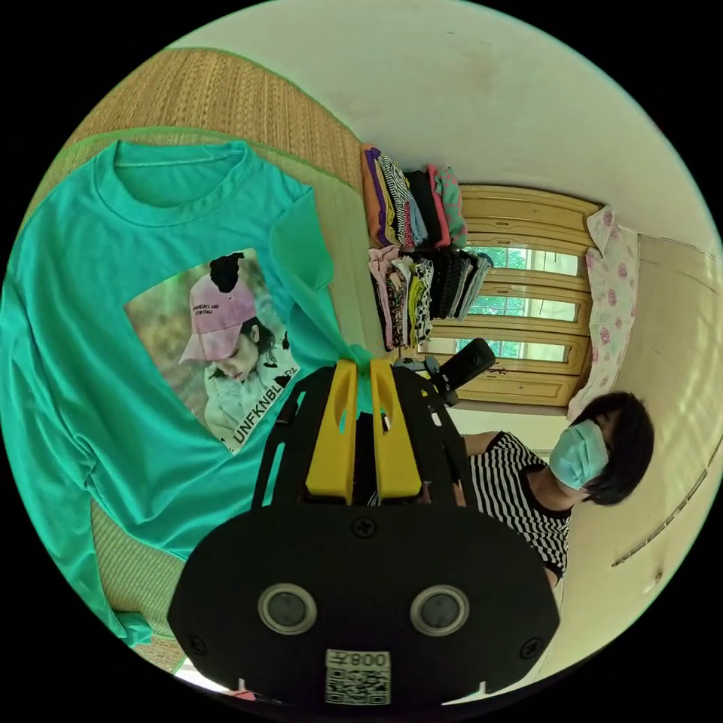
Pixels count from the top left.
Operator: What is the distance between pixel (462, 205) and pixel (311, 205), measured point to point? [m] Tell me briefly.
Robot: The 3D distance between pixel (462, 205) and pixel (311, 205) comes to 1.514 m.
Operator: does the camera sit more than 0.22 m from pixel (254, 203)
Reply YES or NO.
Robot: YES
Operator: What is the range offset of pixel (311, 205) behind pixel (288, 188)? [m] Answer in a sentence.
Robot: The distance from the camera to pixel (311, 205) minus the distance to pixel (288, 188) comes out to 0.067 m.
Operator: Check whether the distance from the camera to pixel (498, 221) is below 0.8 m. Reply YES or NO.
Robot: NO
Operator: Find the depth of pixel (437, 311). [m] Tell me briefly.
Robot: The photo places pixel (437, 311) at a depth of 1.332 m.
Operator: Calculate the distance from pixel (254, 203) to pixel (288, 188). [m] Tell me briefly.
Robot: Between pixel (254, 203) and pixel (288, 188), the distance is 0.111 m.
